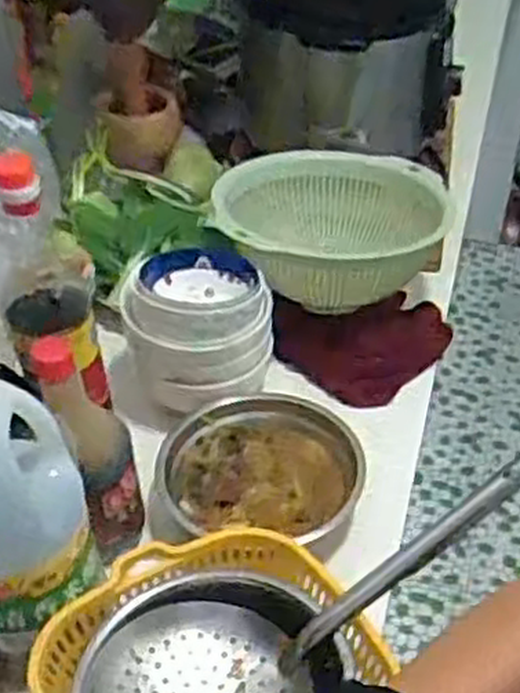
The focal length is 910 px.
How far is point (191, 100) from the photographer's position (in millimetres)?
1418

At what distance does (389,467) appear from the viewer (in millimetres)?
1003

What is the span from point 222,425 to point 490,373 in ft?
5.515

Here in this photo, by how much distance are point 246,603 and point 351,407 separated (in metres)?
0.336

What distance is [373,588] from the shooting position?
0.678 m

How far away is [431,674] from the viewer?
37.0cm

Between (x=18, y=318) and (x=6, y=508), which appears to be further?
(x=18, y=318)

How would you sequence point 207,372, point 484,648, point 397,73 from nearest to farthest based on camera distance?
point 484,648 < point 207,372 < point 397,73

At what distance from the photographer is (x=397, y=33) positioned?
118.8 centimetres

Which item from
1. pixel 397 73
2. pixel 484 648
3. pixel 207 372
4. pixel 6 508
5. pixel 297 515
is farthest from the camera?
pixel 397 73

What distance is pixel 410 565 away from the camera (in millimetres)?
683

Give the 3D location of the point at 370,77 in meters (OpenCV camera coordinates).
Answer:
(0.149, -0.349, 1.262)

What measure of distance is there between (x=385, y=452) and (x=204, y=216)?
0.369 metres

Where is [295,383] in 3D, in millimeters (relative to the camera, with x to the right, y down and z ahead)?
(40, 42, 1011)

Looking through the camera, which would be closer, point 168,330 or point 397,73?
point 168,330

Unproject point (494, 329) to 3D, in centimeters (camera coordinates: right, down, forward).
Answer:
(68.3, -5.1, 262.6)

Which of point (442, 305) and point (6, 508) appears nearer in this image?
point (6, 508)

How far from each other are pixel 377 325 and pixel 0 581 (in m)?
0.540

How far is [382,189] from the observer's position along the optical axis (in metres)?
1.156

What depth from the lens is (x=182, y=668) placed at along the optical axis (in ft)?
2.255

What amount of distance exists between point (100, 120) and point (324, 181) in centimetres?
30.8

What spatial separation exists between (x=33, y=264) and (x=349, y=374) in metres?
0.342

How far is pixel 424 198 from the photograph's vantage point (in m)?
1.154
